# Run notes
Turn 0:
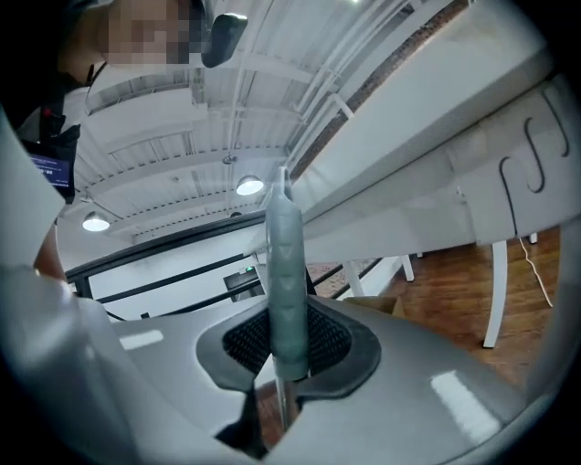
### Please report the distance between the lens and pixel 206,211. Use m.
4.66 m or so.

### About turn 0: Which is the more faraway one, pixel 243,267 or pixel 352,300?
Pixel 243,267.

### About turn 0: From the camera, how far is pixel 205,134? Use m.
About 1.84 m from the camera.

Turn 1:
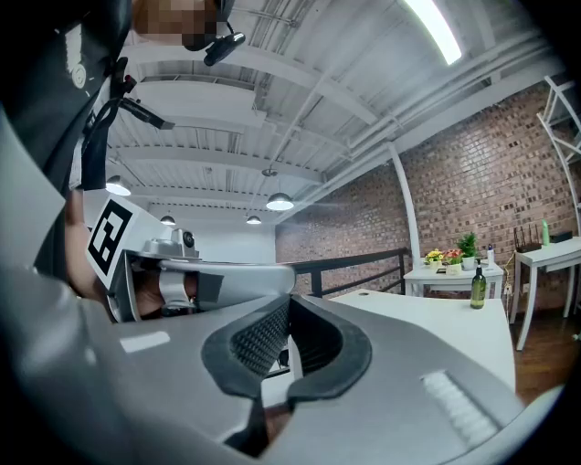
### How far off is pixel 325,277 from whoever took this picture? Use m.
Roughly 3.02 m from the viewpoint.

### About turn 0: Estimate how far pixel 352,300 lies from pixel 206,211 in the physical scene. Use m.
~5.38 m

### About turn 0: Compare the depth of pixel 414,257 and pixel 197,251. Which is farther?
Probably pixel 197,251.

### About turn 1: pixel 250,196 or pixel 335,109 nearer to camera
That's pixel 335,109.

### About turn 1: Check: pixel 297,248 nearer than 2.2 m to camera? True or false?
false

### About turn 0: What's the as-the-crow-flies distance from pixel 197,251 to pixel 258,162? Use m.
I get 3.73 m.

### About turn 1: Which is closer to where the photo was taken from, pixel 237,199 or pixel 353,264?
Pixel 353,264, by the look of it.

